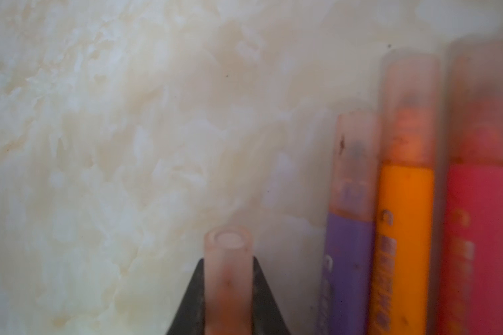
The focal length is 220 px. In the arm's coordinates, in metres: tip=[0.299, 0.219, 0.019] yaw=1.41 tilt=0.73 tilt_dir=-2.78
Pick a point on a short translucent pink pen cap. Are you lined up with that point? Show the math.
Short translucent pink pen cap: pixel (222, 303)
Spot straight below the gripper: (233, 262)
Gap right in the image ~ 0.008 m, ignoring height (the point only appears left of the landing spot because of the viewpoint)
Gap up in the image ~ -0.002 m
Image right, in the arm's axes = (cos(yaw), sin(yaw)) = (cos(1.41), sin(1.41)) = (0.160, 0.987)
Image up, in the arm's axes = (-sin(yaw), cos(yaw)) = (-0.987, 0.160)
Move = gap right * image right + gap up * image up = 0.008 * (0.160, 0.987) + (-0.002) * (-0.987, 0.160) = (0.003, 0.008) m
New position = tip + move = (0.299, 0.219) + (0.003, 0.008) = (0.302, 0.227) m
Length of the move = sqrt(0.003**2 + 0.008**2) = 0.009 m
Lined up (within 0.02 m)? 0.009 < 0.02, so yes
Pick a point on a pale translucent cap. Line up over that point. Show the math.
Pale translucent cap: pixel (491, 134)
Spot straight below the gripper: (233, 262)
Gap right in the image ~ 0.088 m
Gap up in the image ~ 0.048 m
Image right, in the arm's axes = (cos(yaw), sin(yaw)) = (cos(1.41), sin(1.41)) = (0.160, 0.987)
Image up, in the arm's axes = (-sin(yaw), cos(yaw)) = (-0.987, 0.160)
Move = gap right * image right + gap up * image up = 0.088 * (0.160, 0.987) + 0.048 * (-0.987, 0.160) = (-0.033, 0.095) m
New position = tip + move = (0.299, 0.219) + (-0.033, 0.095) = (0.266, 0.314) m
Length of the move = sqrt((-0.033)**2 + 0.095**2) = 0.101 m
Already lined up (within 0.02 m)? 0.101 >= 0.02, so no
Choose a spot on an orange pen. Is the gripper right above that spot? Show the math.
Orange pen: pixel (398, 246)
Spot straight below the gripper: (233, 262)
Gap right in the image ~ 0.061 m
Gap up in the image ~ 0.015 m
Image right, in the arm's axes = (cos(yaw), sin(yaw)) = (cos(1.41), sin(1.41)) = (0.160, 0.987)
Image up, in the arm's axes = (-sin(yaw), cos(yaw)) = (-0.987, 0.160)
Move = gap right * image right + gap up * image up = 0.061 * (0.160, 0.987) + 0.015 * (-0.987, 0.160) = (-0.005, 0.063) m
New position = tip + move = (0.299, 0.219) + (-0.005, 0.063) = (0.294, 0.282) m
Length of the move = sqrt((-0.005)**2 + 0.063**2) = 0.063 m
Lined up (within 0.02 m)? 0.063 >= 0.02, so no
